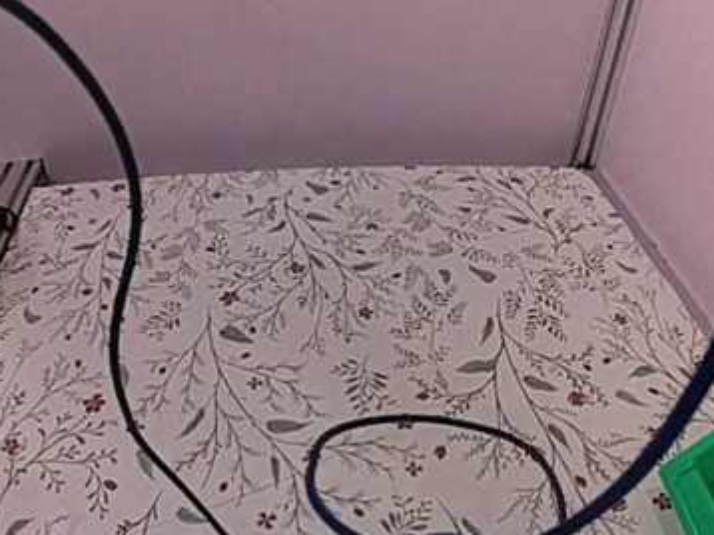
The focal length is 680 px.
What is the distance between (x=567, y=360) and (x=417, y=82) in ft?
1.384

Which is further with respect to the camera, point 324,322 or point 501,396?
point 324,322

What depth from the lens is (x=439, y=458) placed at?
490 mm

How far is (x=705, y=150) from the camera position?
0.661m

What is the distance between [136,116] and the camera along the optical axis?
31.91 inches

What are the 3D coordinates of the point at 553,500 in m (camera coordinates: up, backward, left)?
(-0.169, -0.462, -0.143)

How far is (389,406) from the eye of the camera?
52.8cm

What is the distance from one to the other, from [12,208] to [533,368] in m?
0.604

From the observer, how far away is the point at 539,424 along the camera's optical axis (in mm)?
520

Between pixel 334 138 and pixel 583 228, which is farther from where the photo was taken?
pixel 334 138

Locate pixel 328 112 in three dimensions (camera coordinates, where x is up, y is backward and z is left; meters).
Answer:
(0.195, -0.847, 0.038)

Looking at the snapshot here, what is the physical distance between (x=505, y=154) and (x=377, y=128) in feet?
0.607

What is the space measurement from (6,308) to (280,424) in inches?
11.97

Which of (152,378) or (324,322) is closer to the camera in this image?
(152,378)

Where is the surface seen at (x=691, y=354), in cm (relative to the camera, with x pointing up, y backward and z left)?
(-7.9, -59.3, -31.9)

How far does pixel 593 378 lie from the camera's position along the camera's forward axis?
56.3cm

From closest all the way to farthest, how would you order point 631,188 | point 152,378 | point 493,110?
point 152,378 < point 631,188 < point 493,110

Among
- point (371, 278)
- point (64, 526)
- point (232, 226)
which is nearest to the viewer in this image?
point (64, 526)

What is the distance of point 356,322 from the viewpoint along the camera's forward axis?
0.604 metres

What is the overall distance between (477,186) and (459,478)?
0.422 metres

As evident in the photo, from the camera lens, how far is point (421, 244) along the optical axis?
704 millimetres

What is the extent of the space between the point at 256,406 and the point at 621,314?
1.190 feet

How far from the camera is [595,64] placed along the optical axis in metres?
0.843
